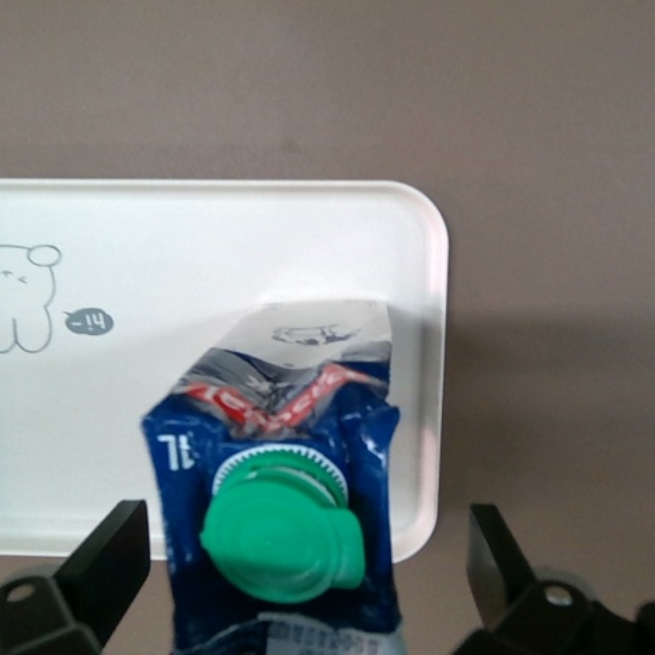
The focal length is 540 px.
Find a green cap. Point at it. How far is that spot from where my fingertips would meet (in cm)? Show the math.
Where the fingertips would meet: pixel (314, 518), depth ≈ 16.4 cm
Green cap: pixel (282, 535), depth ≈ 11.4 cm
Ahead = object depth − fingertip depth = 11.4 − 16.4 = -5.0 cm
Right of the fingertips ≈ -0.3 cm
Down from the fingertips ≈ -1.4 cm
Total distance = √(ahead² + right² + down²) = √((-5.0)² + (-0.3)² + (-1.4)²) = 5.2 cm
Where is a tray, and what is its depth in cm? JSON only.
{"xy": [32, 382], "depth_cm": 31.6}
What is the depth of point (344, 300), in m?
0.303
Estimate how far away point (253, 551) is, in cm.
11.5
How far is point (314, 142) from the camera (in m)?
0.296
